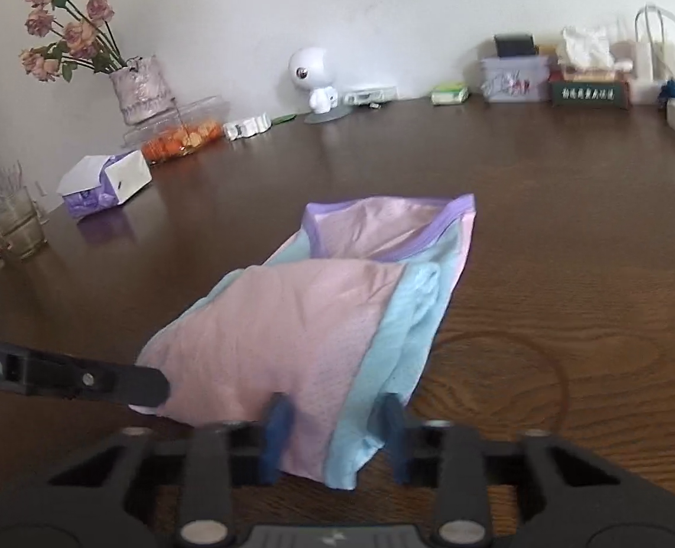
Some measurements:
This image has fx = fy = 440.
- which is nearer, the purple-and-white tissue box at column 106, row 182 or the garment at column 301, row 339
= garment
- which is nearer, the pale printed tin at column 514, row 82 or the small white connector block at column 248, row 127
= pale printed tin
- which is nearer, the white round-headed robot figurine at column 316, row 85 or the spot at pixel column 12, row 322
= spot at pixel column 12, row 322
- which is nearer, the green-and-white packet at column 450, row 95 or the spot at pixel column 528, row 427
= spot at pixel column 528, row 427
